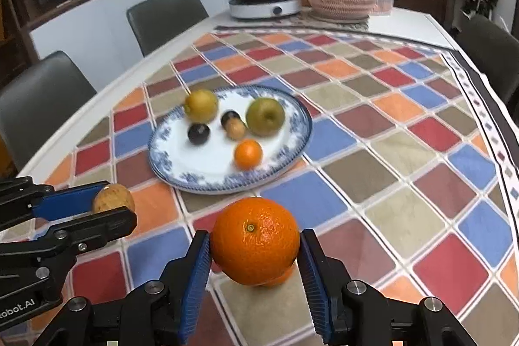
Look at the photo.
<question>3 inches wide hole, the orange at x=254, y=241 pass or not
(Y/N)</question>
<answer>Y</answer>
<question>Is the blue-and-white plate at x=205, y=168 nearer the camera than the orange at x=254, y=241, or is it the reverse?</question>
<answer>the orange</answer>
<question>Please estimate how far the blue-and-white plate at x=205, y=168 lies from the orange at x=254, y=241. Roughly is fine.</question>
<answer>around 9 inches</answer>
